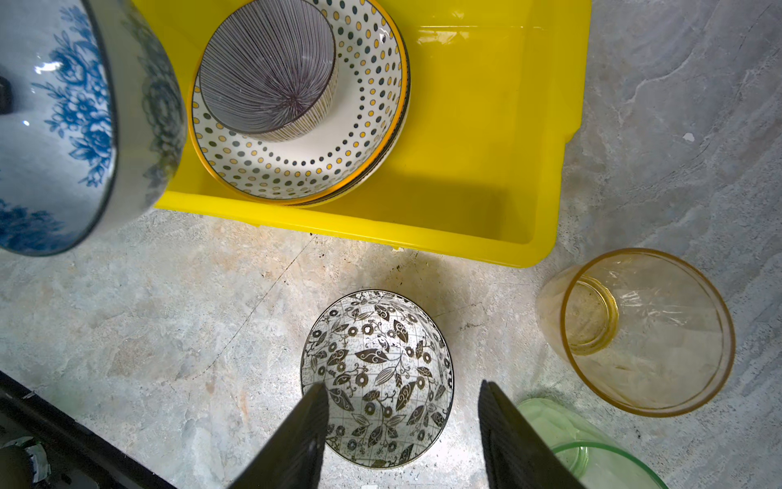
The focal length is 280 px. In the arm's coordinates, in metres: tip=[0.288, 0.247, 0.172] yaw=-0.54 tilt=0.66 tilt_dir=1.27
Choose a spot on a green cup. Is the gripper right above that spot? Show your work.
Green cup: at (568, 439)
Spot straight below the gripper: (428, 337)
Offset right in the picture ≈ 0.080 m
Offset up in the picture ≈ -0.043 m
Picture right, in the arm's axes = (cos(yaw), sin(yaw)) = (cos(-0.54), sin(-0.54)) = (0.858, -0.514)
Picture up, in the arm's axes = (-sin(yaw), cos(yaw)) = (0.514, 0.858)
Move = offset right × picture right + offset up × picture up = 0.080 × (0.858, -0.514) + (-0.043) × (0.514, 0.858) = (0.047, -0.078) m
New position = tip + move = (0.288, 0.247) + (0.047, -0.078) = (0.335, 0.169) m
Distance to move = √(0.047² + (-0.078)²) = 0.091 m
Lined up (within 0.02 m)? 0.091 ≥ 0.02, so no
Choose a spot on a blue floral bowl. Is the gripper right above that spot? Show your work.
Blue floral bowl: at (91, 99)
Spot straight below the gripper: (428, 337)
Offset right in the picture ≈ -0.160 m
Offset up in the picture ≈ 0.125 m
Picture right, in the arm's axes = (cos(yaw), sin(yaw)) = (cos(-0.54), sin(-0.54)) = (0.858, -0.514)
Picture up, in the arm's axes = (-sin(yaw), cos(yaw)) = (0.514, 0.858)
Move = offset right × picture right + offset up × picture up = -0.160 × (0.858, -0.514) + 0.125 × (0.514, 0.858) = (-0.073, 0.189) m
New position = tip + move = (0.288, 0.247) + (-0.073, 0.189) = (0.215, 0.436) m
Distance to move = √((-0.073)² + 0.189²) = 0.203 m
Lined up (within 0.02 m)? 0.203 ≥ 0.02, so no
